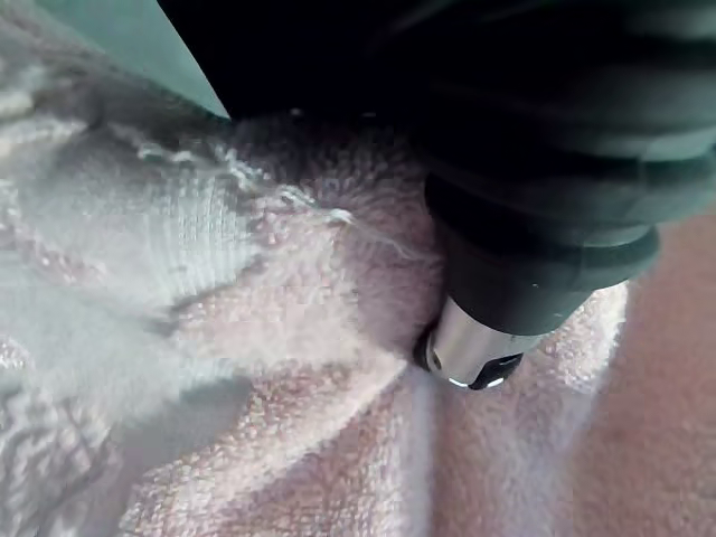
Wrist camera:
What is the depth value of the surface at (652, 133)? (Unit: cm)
It's about 6.2 cm away.
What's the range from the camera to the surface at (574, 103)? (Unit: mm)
Estimated at 61 mm.
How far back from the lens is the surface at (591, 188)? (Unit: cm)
About 7.0 cm.
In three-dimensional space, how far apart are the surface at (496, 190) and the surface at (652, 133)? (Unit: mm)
About 28 mm, straight-line.
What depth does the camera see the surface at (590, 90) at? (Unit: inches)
Looks like 2.3 in.
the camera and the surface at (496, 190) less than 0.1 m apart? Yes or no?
yes
